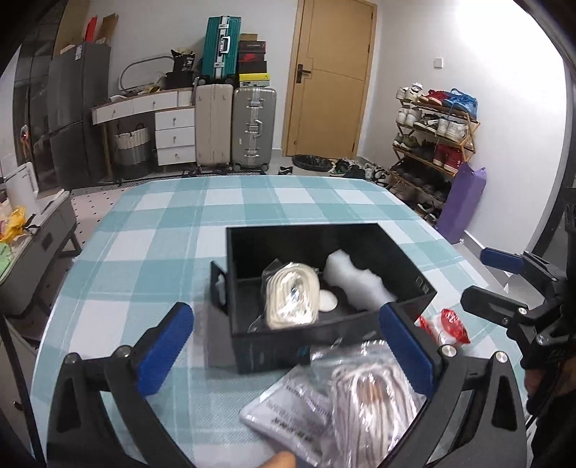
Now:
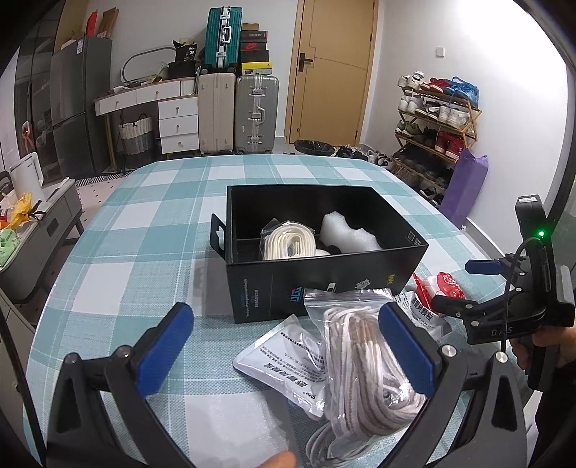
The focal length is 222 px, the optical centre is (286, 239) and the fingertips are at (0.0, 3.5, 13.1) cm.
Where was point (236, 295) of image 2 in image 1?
[241, 355]
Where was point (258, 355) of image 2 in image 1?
[264, 410]
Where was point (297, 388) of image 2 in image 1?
[305, 444]
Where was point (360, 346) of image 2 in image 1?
[367, 407]
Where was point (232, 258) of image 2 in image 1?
[235, 319]
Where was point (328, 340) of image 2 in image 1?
[336, 402]
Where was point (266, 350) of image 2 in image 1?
[272, 405]
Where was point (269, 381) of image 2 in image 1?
[277, 436]
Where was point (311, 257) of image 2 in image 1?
[319, 322]
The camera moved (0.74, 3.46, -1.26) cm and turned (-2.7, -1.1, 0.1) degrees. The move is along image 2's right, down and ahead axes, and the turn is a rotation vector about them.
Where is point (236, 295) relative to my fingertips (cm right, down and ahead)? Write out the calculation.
In image 1: (241, 355)
Lens distortion: too large to triangulate
Depth ≈ 15.5 cm
Right of the camera ≈ -3.7 cm
Down from the camera ≈ 4.0 cm
From the fingertips = (right, down, depth) - fingertips = (-3.7, 4.0, 15.5) - (0.0, 3.5, 13.1) = (-3.7, 0.5, 2.4) cm
Is that point where the fingertips would close? no
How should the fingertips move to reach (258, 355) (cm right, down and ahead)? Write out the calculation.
In image 1: (264, 410)
Lens distortion: too large to triangulate
Depth ≈ 14.8 cm
Right of the camera ≈ -2.1 cm
Down from the camera ≈ 8.6 cm
From the fingertips = (right, down, depth) - fingertips = (-2.1, 8.6, 14.8) - (0.0, 3.5, 13.1) = (-2.1, 5.1, 1.7) cm
Is that point where the fingertips would close? no
